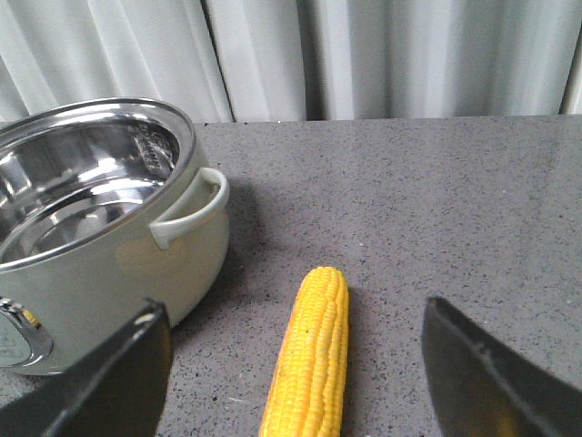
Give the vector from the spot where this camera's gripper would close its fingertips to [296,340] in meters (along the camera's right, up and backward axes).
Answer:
(0.000, -0.060, -0.194)

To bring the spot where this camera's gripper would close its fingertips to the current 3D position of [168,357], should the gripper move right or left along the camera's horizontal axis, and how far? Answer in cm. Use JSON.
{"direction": "left", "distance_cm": 3.3}

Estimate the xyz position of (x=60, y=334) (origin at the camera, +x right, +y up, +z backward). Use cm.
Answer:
(-16.3, -8.7, -31.3)

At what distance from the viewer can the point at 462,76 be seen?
58.9cm

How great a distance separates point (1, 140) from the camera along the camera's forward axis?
1.411 ft

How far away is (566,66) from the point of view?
54.1cm

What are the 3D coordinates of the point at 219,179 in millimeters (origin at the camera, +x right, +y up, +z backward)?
(-58, 22, -342)

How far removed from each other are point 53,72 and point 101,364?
75.6 cm

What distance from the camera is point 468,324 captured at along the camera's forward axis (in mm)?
97

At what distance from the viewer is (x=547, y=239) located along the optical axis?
41.1 centimetres

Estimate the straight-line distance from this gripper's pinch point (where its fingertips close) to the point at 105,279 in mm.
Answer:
228

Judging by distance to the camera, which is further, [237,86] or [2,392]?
[237,86]

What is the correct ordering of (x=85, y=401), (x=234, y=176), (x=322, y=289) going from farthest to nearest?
(x=234, y=176) > (x=322, y=289) > (x=85, y=401)

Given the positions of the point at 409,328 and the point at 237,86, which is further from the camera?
the point at 237,86

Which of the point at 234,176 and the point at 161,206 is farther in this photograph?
the point at 234,176

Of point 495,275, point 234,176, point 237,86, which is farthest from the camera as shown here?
point 237,86

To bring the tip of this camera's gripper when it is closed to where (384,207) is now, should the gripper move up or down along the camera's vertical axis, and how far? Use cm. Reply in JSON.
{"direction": "up", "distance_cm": 3.4}

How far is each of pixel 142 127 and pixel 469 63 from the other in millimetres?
416

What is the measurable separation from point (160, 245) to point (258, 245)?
153mm

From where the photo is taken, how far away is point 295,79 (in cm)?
63.1

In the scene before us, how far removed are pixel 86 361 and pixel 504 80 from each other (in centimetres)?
63.5

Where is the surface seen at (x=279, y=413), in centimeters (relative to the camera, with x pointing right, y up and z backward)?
(-0.9, -12.5, -27.3)

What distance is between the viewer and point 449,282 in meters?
0.389

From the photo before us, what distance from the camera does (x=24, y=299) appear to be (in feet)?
0.947

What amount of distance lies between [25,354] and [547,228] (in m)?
0.448

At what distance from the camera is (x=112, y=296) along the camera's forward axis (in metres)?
0.314

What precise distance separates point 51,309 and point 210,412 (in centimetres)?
13.3
